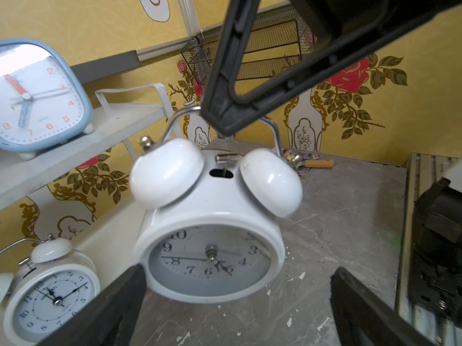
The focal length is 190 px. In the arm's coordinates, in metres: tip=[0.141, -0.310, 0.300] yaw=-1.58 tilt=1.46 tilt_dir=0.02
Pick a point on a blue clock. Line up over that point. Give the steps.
Blue clock: pixel (14, 93)
Going straight down, the gripper lands at: (233, 276)
Offset right in the image ≈ -0.194 m
Offset up in the image ≈ 0.139 m
Image right, in the arm's axes = (cos(yaw), sin(yaw)) = (cos(-1.58), sin(-1.58)) = (-0.009, -1.000)
Image up, in the arm's axes = (-sin(yaw), cos(yaw)) = (1.000, -0.009)
Move = offset right · image right + offset up · image up = -0.194 · (-0.009, -1.000) + 0.139 · (1.000, -0.009) = (0.141, 0.193) m
Goal = tip + move = (0.141, -0.310) + (0.141, 0.193) = (0.282, -0.117) m
Distance to move = √(0.141² + 0.193²) = 0.239 m
Already lined up (within 0.02 m)? 0.239 ≥ 0.02, so no
